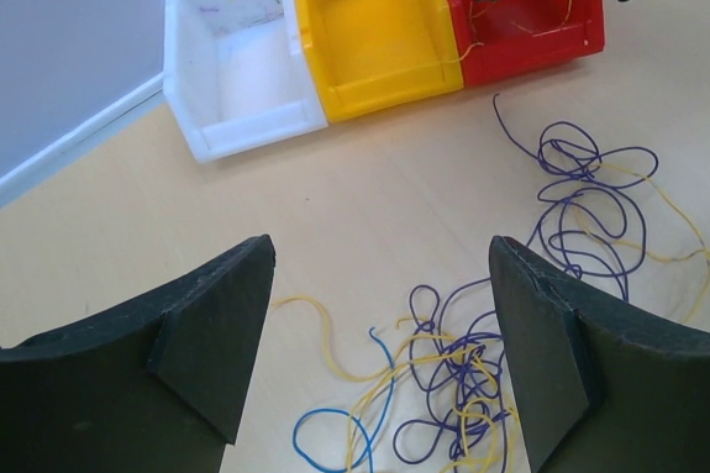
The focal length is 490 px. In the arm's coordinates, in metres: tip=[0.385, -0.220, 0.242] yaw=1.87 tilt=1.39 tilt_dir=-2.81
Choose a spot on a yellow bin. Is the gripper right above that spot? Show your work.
Yellow bin: pixel (372, 3)
Spot straight below the gripper: (447, 362)
Error right in the image: about -0.059 m
Error up in the image: about 0.355 m
Image right, in the arm's axes = (cos(yaw), sin(yaw)) = (cos(1.87), sin(1.87)) = (-0.295, 0.956)
Image up, in the arm's axes = (-sin(yaw), cos(yaw)) = (-0.956, -0.295)
Move = error right * image right + error up * image up = -0.059 * (-0.295, 0.956) + 0.355 * (-0.956, -0.295) = (-0.322, -0.161) m
Target = tip + move = (0.385, -0.220) + (-0.322, -0.161) = (0.063, -0.381) m
Distance to move = sqrt((-0.322)^2 + (-0.161)^2) = 0.360 m
Lined up (within 0.02 m)? 0.360 >= 0.02, so no
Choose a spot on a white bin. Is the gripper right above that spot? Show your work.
White bin: pixel (240, 89)
Spot straight below the gripper: (447, 362)
Error right in the image: about -0.194 m
Error up in the image: about 0.265 m
Image right, in the arm's axes = (cos(yaw), sin(yaw)) = (cos(1.87), sin(1.87)) = (-0.295, 0.956)
Image up, in the arm's axes = (-sin(yaw), cos(yaw)) = (-0.956, -0.295)
Move = error right * image right + error up * image up = -0.194 * (-0.295, 0.956) + 0.265 * (-0.956, -0.295) = (-0.196, -0.264) m
Target = tip + move = (0.385, -0.220) + (-0.196, -0.264) = (0.189, -0.484) m
Distance to move = sqrt((-0.196)^2 + (-0.264)^2) = 0.329 m
Lined up (within 0.02 m)? 0.329 >= 0.02, so no
